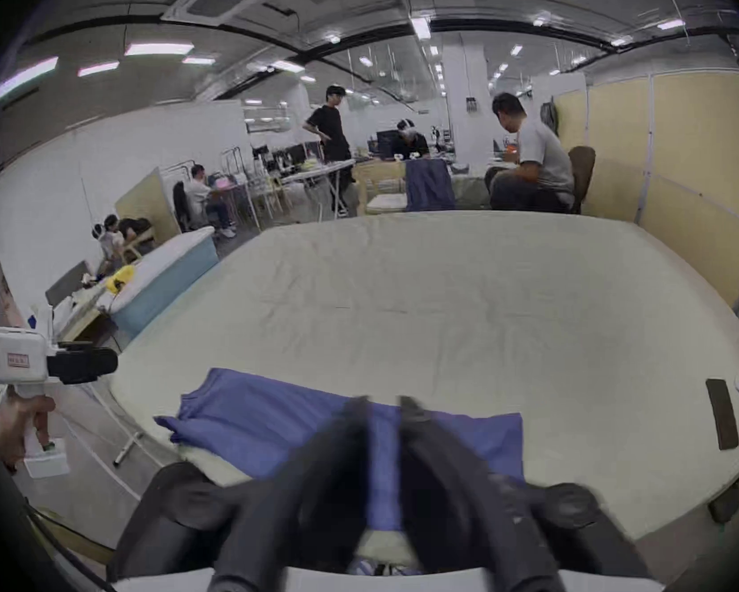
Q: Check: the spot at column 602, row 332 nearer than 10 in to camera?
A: No
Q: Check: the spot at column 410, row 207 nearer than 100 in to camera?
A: Yes
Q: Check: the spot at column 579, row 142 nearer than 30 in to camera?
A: No
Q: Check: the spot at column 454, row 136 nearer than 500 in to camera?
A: Yes
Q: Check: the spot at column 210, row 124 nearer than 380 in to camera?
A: Yes
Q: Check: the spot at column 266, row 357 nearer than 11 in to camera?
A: No
